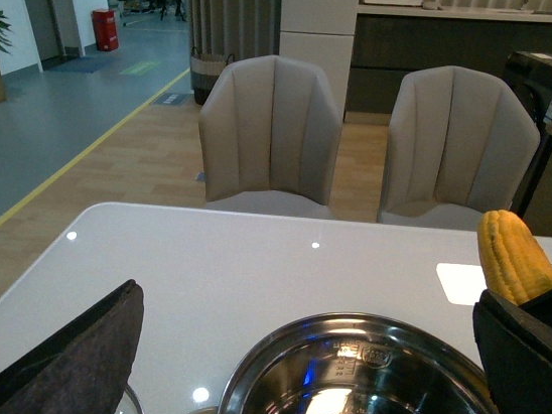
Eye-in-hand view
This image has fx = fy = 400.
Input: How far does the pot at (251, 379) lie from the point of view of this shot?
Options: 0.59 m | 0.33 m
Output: 0.33 m
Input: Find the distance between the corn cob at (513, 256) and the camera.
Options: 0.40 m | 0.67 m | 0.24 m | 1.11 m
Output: 0.24 m
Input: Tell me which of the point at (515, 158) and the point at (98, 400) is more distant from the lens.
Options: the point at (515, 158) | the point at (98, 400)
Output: the point at (515, 158)
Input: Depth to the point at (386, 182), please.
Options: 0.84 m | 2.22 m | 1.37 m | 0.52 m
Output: 1.37 m
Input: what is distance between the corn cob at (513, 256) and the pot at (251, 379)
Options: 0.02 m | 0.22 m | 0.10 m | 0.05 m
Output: 0.22 m
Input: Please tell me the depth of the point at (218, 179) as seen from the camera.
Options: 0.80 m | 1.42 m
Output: 1.42 m
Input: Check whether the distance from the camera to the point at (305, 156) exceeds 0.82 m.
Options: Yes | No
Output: Yes
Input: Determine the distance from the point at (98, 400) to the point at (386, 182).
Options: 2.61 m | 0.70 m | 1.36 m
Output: 1.36 m
